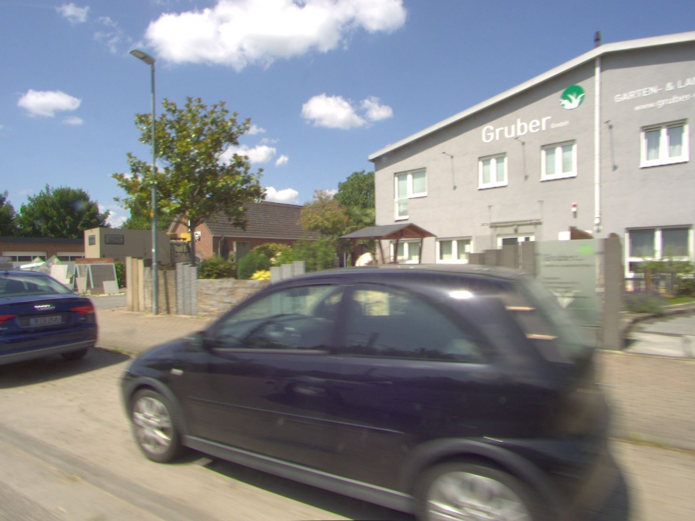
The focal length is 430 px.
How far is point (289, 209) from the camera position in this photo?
40253 millimetres

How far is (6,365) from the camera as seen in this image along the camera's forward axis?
6411 mm

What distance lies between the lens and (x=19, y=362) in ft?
21.6

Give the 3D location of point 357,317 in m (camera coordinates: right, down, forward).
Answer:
(0.06, 0.33, 2.54)

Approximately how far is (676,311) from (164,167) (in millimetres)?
13281

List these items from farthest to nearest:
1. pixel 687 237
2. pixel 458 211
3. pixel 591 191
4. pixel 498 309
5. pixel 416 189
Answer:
pixel 416 189
pixel 458 211
pixel 591 191
pixel 687 237
pixel 498 309

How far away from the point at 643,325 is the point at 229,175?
10.5 m

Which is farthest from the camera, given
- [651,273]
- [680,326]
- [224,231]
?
[224,231]

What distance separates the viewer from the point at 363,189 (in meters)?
80.1

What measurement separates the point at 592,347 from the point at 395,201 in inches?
585

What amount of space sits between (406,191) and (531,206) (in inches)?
236

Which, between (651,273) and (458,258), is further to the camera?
(458,258)

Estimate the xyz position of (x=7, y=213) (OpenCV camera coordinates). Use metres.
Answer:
(-29.36, -3.88, 36.65)

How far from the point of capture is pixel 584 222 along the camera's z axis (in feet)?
49.2

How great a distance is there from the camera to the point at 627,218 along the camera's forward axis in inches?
557

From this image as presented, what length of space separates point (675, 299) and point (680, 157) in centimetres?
554

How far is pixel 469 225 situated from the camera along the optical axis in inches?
705

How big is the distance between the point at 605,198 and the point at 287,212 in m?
28.8

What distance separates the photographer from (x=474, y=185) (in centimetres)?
1774

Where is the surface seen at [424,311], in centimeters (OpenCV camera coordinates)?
(45, 29, 248)

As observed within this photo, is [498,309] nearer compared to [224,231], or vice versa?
[498,309]

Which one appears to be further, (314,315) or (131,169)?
(131,169)

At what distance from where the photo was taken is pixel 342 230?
1705cm
